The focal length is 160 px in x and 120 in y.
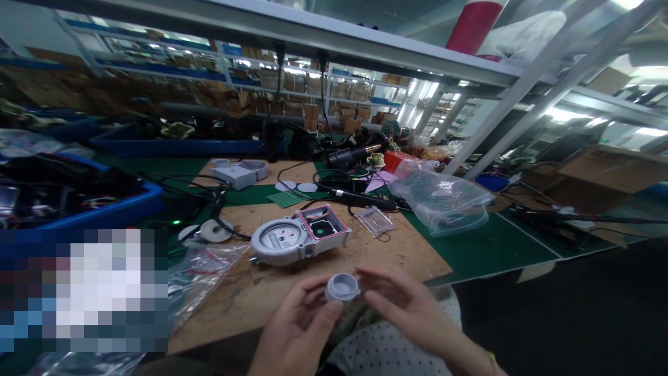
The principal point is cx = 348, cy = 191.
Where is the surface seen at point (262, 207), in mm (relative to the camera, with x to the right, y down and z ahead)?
(-229, 56, 430)

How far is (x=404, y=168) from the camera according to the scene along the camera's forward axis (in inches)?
22.68

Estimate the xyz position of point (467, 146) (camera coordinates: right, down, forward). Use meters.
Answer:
(0.425, -0.214, 0.581)

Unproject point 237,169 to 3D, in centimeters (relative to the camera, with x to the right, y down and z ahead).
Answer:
(-34.2, -8.8, 49.5)

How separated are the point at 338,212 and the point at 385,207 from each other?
0.136 m

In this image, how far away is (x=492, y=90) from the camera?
0.579m

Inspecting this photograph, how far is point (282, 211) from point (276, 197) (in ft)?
0.271

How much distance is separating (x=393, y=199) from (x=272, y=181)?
422mm

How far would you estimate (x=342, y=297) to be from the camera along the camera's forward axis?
176 mm

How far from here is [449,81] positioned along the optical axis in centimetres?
62.9

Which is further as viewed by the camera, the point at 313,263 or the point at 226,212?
the point at 226,212

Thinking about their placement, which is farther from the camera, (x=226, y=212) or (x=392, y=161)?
(x=392, y=161)

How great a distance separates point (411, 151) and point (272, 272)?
862 mm

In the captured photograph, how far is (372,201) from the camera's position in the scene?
455 millimetres

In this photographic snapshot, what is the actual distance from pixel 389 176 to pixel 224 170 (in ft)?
1.896

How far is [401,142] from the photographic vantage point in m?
1.094

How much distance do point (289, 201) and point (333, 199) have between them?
4.88 inches

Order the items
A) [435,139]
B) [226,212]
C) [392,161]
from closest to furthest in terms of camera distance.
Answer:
1. [226,212]
2. [392,161]
3. [435,139]

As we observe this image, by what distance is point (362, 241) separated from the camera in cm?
37.0

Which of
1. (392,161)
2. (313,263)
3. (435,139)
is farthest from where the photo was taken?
(435,139)

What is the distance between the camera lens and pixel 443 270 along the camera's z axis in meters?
0.340

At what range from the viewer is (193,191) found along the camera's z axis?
0.429 m
